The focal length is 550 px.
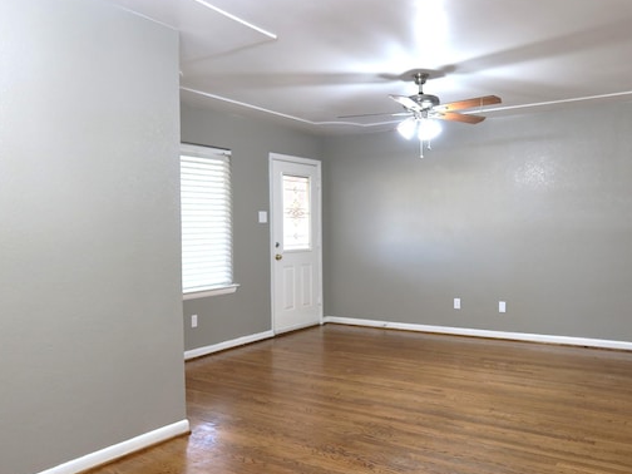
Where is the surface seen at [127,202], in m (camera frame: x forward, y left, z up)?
(3.09, 1.05, 0.19)

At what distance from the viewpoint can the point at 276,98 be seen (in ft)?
16.9

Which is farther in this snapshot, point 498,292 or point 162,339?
point 498,292

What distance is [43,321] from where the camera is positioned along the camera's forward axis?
272 cm

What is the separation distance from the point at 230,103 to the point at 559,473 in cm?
414

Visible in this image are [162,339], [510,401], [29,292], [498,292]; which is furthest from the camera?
[498,292]

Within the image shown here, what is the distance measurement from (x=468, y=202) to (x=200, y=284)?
3110mm

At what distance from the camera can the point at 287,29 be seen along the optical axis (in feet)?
11.1

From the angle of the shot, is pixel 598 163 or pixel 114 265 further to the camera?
pixel 598 163

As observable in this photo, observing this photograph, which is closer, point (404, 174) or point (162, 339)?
point (162, 339)

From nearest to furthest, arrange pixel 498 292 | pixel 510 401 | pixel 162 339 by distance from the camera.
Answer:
pixel 162 339, pixel 510 401, pixel 498 292

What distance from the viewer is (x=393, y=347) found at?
577cm

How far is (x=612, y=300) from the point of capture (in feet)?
17.9

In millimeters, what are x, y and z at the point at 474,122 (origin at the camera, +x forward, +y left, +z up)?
(4385, -1273, 919)

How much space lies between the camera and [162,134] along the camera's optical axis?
329cm

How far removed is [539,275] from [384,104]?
2475 mm

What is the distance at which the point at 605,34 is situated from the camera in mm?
3460

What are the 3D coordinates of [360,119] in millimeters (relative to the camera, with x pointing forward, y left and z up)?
(6170, -501, 1312)

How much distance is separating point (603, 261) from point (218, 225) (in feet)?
13.0

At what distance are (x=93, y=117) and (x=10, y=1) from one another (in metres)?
0.61

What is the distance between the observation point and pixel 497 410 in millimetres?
3741

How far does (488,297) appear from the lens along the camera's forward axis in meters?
6.13

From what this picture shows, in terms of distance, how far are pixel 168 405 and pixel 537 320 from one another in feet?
13.6
